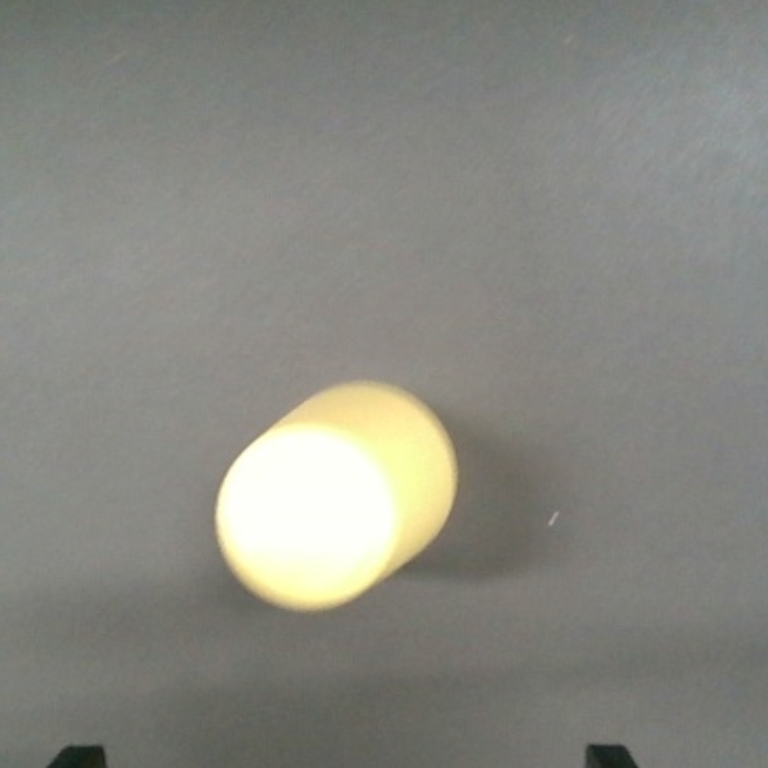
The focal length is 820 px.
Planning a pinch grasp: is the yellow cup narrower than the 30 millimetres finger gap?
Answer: nope
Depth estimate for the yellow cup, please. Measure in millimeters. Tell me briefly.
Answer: Roughly 246 millimetres.
